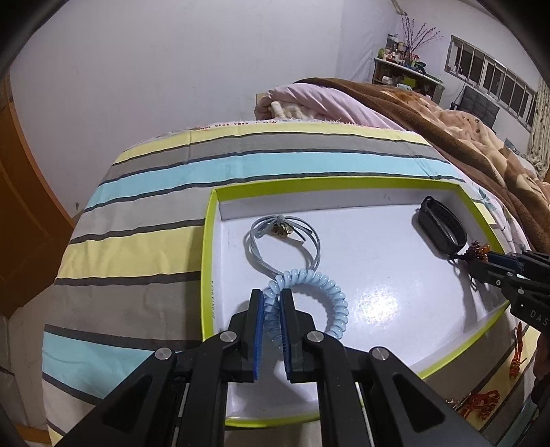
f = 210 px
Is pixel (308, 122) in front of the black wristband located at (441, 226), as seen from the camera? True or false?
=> false
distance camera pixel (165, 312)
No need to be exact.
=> The range from the camera to pixel (165, 312) is 0.13 meters.
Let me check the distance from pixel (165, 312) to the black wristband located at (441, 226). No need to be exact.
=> The Euclidean distance from pixel (165, 312) to the black wristband located at (441, 226) measures 0.24 meters.
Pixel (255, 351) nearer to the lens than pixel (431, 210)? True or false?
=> true
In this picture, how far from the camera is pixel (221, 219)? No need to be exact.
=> In camera coordinates, pixel (221, 219) has a depth of 0.17 meters.
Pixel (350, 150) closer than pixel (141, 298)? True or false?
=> false
